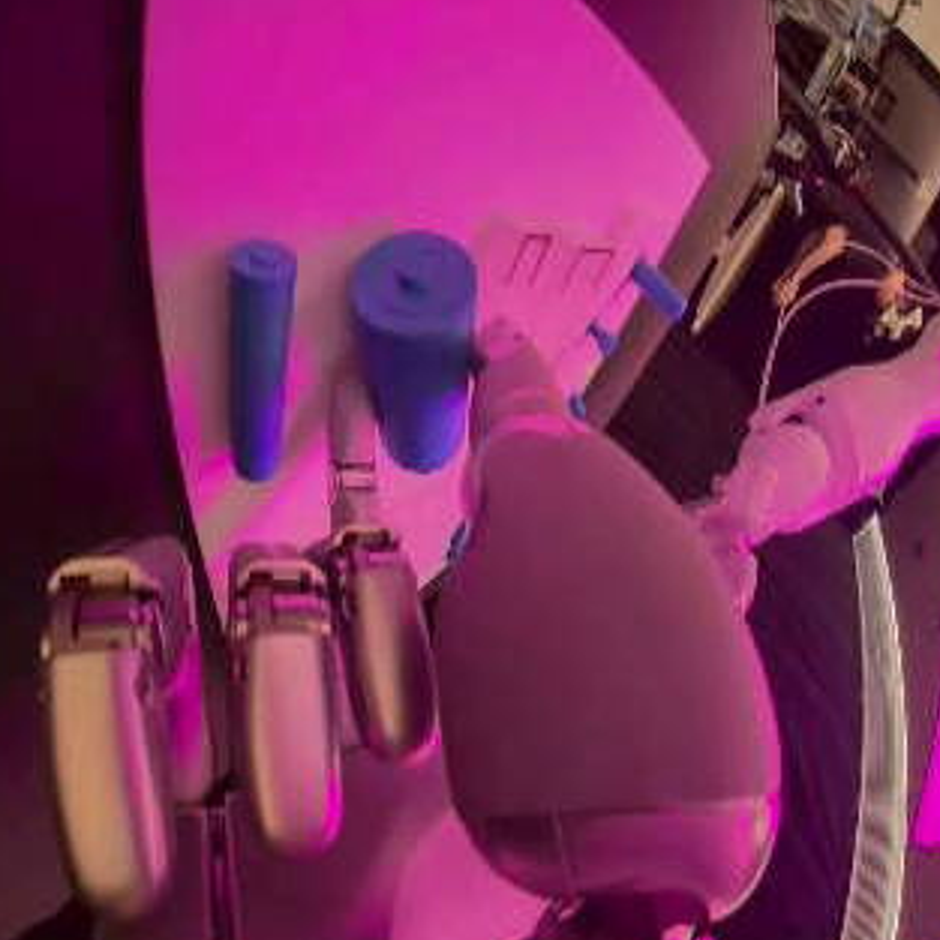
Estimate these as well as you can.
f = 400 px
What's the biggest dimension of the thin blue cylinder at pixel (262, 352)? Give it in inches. 2.0 in
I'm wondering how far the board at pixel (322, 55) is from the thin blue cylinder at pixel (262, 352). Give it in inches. 2.1 in
